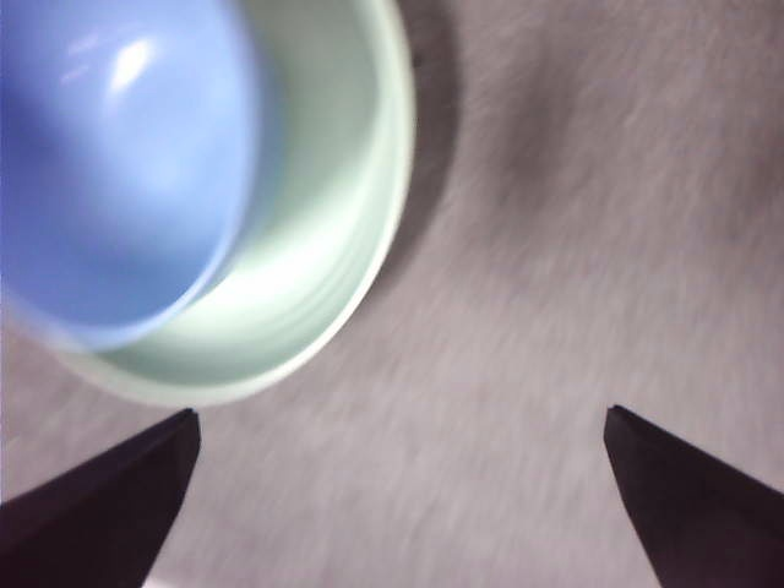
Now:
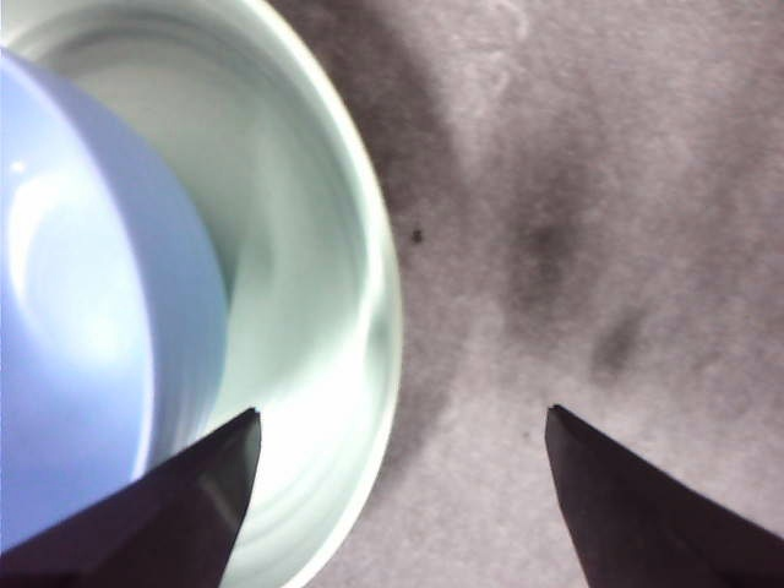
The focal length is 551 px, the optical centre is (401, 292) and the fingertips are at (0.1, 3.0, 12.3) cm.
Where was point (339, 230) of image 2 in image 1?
[362, 74]
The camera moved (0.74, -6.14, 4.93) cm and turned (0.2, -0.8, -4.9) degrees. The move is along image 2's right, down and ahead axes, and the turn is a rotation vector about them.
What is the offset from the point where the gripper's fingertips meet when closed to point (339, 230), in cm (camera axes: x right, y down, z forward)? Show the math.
Same point in image 1: (362, 74)
Lens distortion: small
Corrected for the turn = (362, 74) rotated by (-0.2, 0.8, 4.9) degrees = (388, 74)
Parallax in y = 74 - 230 = -156 px
Pixels from centre = 74 - 292 = -218 px
Depth = (focal length * move down - pixels from centre * move ahead) / parallax = (551 * (-6.14) - (-218) * 4.93) / (-156) = (-3383.14 - (-1074.74)) / (-156) = -2308.4 / (-156) = 14.8 cm
Right of the camera = (x - centre x) * depth / focal length = (339 - 401) * 14.8 / 551 = -1.7 cm
Down from the camera = (y - centre y) * depth / focal length = (230 - 292) * 14.8 / 551 = -1.7 cm
From the fingertips = (right, down, depth) - fingertips = (-1.7, -1.7, 14.8) - (0.1, 3.0, 12.3) = (-1.8, -4.7, 2.5) cm
Would the fingertips close on that exact spot? no
